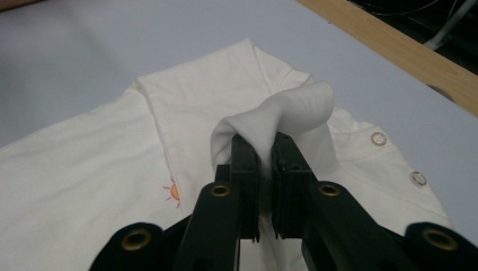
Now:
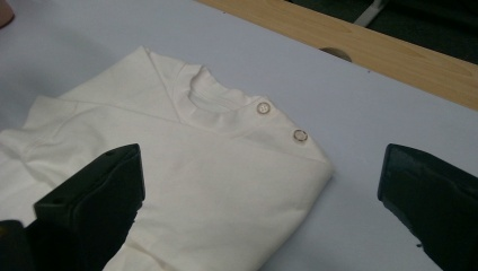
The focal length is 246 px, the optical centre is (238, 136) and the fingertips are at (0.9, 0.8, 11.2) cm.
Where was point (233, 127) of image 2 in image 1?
[343, 150]
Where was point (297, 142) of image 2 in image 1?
[414, 185]
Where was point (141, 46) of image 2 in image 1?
[247, 38]
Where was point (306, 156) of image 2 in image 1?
[425, 205]
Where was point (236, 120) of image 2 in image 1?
[347, 144]
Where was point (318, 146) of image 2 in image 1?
[436, 195]
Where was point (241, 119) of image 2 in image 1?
[353, 144]
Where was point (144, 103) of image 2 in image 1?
[247, 99]
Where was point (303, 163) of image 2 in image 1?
[423, 215]
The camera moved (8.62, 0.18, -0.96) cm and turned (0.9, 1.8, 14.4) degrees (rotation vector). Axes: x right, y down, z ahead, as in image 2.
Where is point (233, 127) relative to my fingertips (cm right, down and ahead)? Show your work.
Match in image 1: (343, 150)
Lens distortion: small
With the camera's turn undone = (343, 150) rotated by (-0.9, -1.8, -14.4) degrees = (335, 128)
Shift in x = 335 − 233 = 102 px
Pixels from centre = 335 − 238 = 97 px
Depth = (focal length × move right − pixels from centre × move ahead) / shift = (246 × 8.62 − 97 × (-0.96)) / 102 = (2120.52 − (-93.12)) / 102 = 2213.64 / 102 = 21.7 cm
Right of the camera = (x − centre x) × depth / focal length = (233 − 238) × 21.7 / 246 = -0.4 cm
Down from the camera = (y − centre y) × depth / focal length = (127 − 136) × 21.7 / 246 = -0.8 cm
Offset = (right, down, depth) − fingertips = (-0.4, -0.8, 21.7) − (0.9, 0.8, 11.2) = (-1.3, -1.6, 10.5) cm
Between the fingers? no
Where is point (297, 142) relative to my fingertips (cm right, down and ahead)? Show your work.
Match in image 1: (414, 185)
Lens distortion: small
With the camera's turn undone = (414, 185) rotated by (-0.9, -1.8, -14.4) degrees = (410, 144)
Shift in x = 410 − 297 = 113 px
Pixels from centre = 410 − 238 = 172 px
Depth = (focal length × move right − pixels from centre × move ahead) / shift = (246 × 8.62 − 172 × (-0.96)) / 113 = (2120.52 − (-165.12)) / 113 = 2285.64 / 113 = 20.2 cm
Right of the camera = (x − centre x) × depth / focal length = (297 − 238) × 20.2 / 246 = 4.8 cm
Down from the camera = (y − centre y) × depth / focal length = (142 − 136) × 20.2 / 246 = 0.5 cm
Offset = (right, down, depth) − fingertips = (4.8, 0.5, 20.2) − (0.9, 0.8, 11.2) = (3.9, -0.3, 9.0) cm
Between the fingers? no
